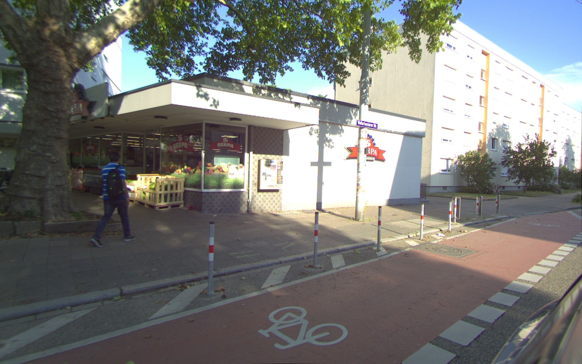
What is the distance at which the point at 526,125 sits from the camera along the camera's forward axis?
3918 cm

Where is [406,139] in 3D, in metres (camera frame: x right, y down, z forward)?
(6.13, -1.93, 15.40)

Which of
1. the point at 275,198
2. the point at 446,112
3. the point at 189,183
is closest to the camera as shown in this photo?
the point at 189,183

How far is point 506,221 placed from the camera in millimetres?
11435

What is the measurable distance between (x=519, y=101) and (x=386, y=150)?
33.6m

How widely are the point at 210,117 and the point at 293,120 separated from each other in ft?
8.38

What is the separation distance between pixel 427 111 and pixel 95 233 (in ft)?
90.1

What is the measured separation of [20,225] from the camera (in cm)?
585

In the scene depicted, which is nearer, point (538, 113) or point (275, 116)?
point (275, 116)

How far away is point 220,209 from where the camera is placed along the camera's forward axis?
32.8 feet

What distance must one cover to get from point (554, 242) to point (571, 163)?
7170 cm

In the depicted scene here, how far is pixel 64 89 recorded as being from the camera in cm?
614

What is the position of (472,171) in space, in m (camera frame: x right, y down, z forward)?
(16.69, -0.58, 27.15)

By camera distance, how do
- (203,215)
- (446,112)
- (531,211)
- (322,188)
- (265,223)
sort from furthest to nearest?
(446,112), (531,211), (322,188), (203,215), (265,223)

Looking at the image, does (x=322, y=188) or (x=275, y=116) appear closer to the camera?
(x=275, y=116)

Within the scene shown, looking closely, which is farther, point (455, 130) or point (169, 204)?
point (455, 130)

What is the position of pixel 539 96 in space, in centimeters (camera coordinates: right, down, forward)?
(3419, -1076, 4079)

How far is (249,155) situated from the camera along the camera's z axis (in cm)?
1047

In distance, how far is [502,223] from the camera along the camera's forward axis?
36.1 feet

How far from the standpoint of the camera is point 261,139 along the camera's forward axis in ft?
35.2

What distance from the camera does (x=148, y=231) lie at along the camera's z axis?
6989mm

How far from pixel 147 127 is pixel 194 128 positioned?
6.14 ft

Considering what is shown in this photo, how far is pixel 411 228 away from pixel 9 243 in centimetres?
942
